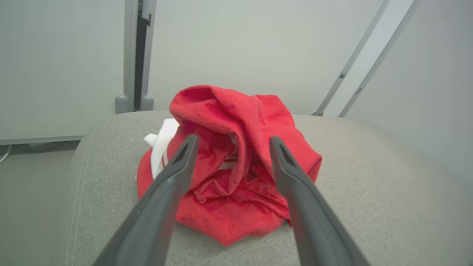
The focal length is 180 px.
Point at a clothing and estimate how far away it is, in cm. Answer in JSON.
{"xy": [236, 173], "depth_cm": 15.2}
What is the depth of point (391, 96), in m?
0.826
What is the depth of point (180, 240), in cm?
17.8
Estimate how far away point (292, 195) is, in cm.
7.2
